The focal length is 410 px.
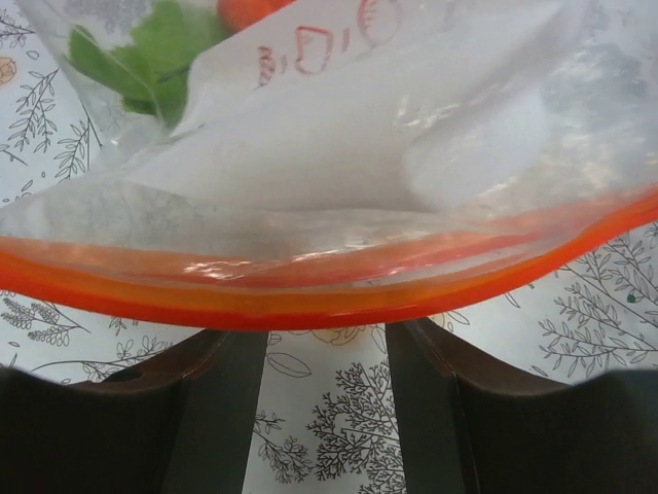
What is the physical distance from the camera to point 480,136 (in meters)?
0.19

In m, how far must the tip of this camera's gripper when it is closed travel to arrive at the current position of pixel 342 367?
0.04

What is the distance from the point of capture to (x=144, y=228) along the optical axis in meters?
0.18

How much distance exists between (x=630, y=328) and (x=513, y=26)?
0.16 m

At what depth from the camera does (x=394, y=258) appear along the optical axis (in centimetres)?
17.4

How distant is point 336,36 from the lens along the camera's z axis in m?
0.20

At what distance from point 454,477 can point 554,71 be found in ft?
0.68

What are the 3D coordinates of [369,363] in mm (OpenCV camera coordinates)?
(18, 49, 177)

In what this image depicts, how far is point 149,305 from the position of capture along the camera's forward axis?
10.1 centimetres

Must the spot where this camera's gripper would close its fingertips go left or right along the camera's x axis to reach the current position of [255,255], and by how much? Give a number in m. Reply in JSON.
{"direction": "left", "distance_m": 0.031}

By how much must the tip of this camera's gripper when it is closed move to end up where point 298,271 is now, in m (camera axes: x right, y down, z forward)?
(-0.012, -0.011, 0.023)

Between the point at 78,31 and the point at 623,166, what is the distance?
284mm

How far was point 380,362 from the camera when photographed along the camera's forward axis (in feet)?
0.58

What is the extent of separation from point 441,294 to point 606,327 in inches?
4.40

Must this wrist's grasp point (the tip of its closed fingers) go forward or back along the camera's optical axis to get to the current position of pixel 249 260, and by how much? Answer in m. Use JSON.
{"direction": "forward", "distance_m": 0.027}

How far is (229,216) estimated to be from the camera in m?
0.18

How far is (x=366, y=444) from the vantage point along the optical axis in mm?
171

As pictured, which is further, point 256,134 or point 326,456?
point 256,134

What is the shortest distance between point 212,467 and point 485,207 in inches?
6.20

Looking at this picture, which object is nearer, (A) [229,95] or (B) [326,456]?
(B) [326,456]

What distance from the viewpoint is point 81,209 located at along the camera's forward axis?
18.7 centimetres

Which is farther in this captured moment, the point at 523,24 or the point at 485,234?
the point at 523,24

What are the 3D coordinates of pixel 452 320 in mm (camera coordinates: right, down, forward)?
(55, 31, 180)

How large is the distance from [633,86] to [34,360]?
31.5 centimetres

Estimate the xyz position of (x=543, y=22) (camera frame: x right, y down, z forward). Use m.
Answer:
(0.110, -0.117, 0.204)
